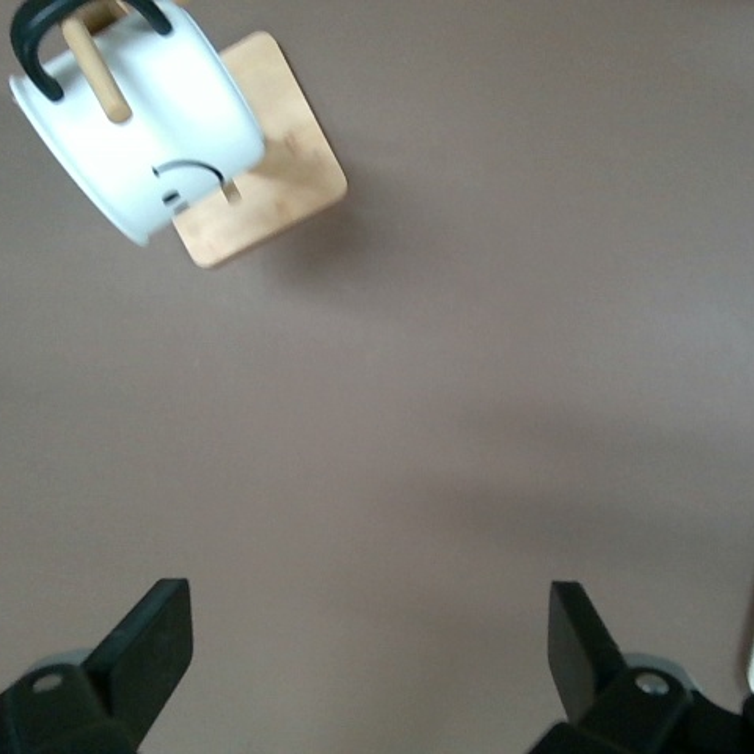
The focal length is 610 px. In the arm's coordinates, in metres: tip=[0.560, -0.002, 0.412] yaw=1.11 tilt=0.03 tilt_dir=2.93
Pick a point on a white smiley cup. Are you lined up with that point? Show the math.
White smiley cup: at (189, 137)
Going straight down, the gripper lands at: (402, 421)
Error right in the image ≈ -0.093 m
Error up in the image ≈ 0.174 m
Image right, in the arm's axes = (cos(yaw), sin(yaw)) = (cos(1.11), sin(1.11)) = (0.445, 0.896)
Image up, in the arm's axes = (-sin(yaw), cos(yaw)) = (-0.896, 0.445)
Move = error right × image right + error up × image up = -0.093 × (0.445, 0.896) + 0.174 × (-0.896, 0.445) = (-0.197, -0.006) m
Target = tip + move = (0.560, -0.002) + (-0.197, -0.006) = (0.363, -0.008) m
Distance to move = √((-0.197)² + (-0.006)²) = 0.197 m
Lined up (within 0.02 m)? 0.197 ≥ 0.02, so no
